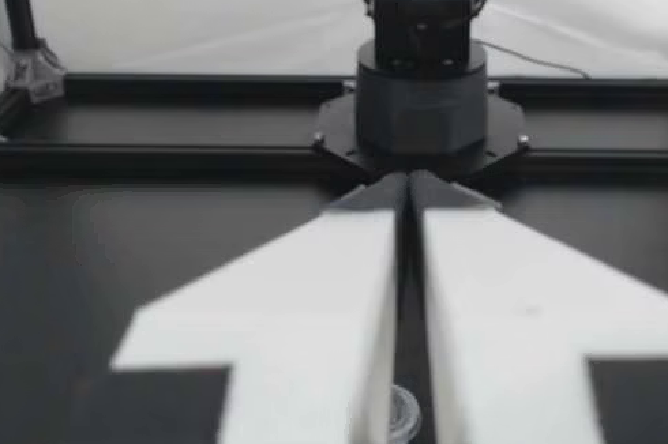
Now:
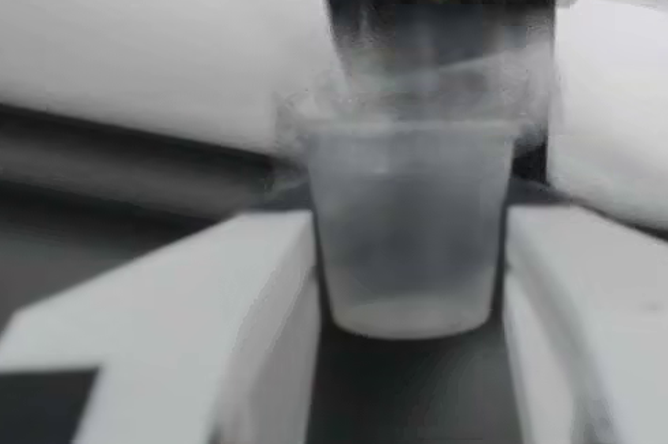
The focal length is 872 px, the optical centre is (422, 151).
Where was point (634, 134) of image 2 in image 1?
[619, 33]
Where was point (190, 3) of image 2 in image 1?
out of view
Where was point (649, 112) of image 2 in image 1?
[628, 14]
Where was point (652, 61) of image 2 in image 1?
out of view
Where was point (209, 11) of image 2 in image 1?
[258, 1]
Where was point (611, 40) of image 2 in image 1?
out of view
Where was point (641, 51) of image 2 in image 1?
out of view
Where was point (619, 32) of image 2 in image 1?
out of view
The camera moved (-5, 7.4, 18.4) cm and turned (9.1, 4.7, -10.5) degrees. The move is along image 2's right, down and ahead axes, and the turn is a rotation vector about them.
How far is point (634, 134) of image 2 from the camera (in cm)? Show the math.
In image 1: (619, 33)
Lens distortion: small
Without the rotation = (619, 33) rotated by (-9.1, -4.7, 10.5) degrees = (550, 203)
Shift in x = 550 - 634 = -84 px
Pixels from centre = 550 - 422 = 128 px
Depth = (focal length * move right - pixels from centre * move ahead) / shift = (872 * (-5) - 128 * 18.4) / (-84) = (-4360 - 2355.2) / (-84) = -6715.2 / (-84) = 79.9 cm
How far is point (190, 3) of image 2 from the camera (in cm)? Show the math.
In image 1: out of view, so can't triangulate
Depth ≈ 77.6 cm
